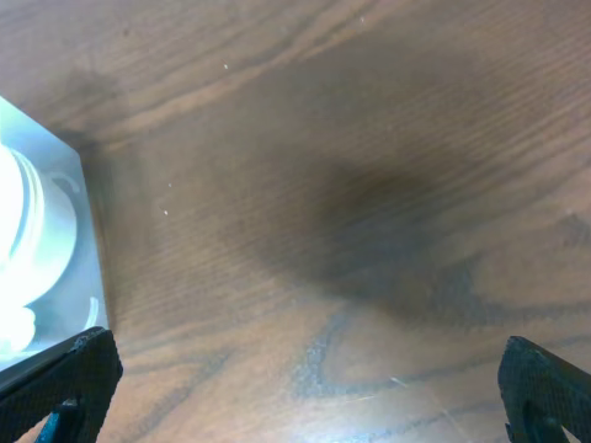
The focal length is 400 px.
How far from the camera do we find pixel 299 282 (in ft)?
0.82

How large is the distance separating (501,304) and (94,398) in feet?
0.67

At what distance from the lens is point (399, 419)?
21.2cm

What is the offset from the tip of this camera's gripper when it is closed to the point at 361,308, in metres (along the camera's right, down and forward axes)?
(0.037, 0.017, 0.140)

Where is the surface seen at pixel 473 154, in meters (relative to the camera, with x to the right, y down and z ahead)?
(0.111, -0.042, 0.245)

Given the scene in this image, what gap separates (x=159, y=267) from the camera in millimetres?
277

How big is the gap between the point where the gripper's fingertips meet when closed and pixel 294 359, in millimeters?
148

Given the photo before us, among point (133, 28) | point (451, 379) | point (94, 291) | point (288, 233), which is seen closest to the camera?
point (451, 379)

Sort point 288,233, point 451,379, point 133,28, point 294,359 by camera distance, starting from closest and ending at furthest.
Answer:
point 451,379
point 294,359
point 288,233
point 133,28

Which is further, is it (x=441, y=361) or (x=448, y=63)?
(x=448, y=63)

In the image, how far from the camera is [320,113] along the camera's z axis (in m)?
0.28

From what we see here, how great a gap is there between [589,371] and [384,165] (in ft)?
0.51

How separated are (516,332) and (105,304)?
10.20 inches

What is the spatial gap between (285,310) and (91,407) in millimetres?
164

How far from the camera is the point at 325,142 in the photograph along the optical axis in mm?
274

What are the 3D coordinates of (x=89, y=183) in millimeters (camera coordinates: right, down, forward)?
(-162, -30, 316)

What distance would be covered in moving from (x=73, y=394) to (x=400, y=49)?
0.28 metres

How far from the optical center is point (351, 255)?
0.25 meters

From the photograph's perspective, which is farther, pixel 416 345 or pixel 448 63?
pixel 448 63

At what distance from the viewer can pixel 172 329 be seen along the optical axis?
0.856 feet

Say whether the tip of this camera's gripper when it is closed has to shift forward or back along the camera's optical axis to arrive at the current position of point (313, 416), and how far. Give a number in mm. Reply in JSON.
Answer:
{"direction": "forward", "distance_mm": 128}

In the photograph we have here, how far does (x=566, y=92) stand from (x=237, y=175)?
21.8 cm

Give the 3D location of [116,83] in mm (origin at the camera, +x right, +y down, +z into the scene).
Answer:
(-153, -118, 342)

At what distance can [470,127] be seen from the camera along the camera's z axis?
25.1 centimetres

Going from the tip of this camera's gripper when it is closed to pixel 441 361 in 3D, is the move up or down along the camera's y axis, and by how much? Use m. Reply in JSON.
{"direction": "down", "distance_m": 0.042}

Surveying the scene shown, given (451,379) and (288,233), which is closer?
(451,379)

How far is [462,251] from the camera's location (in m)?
0.23
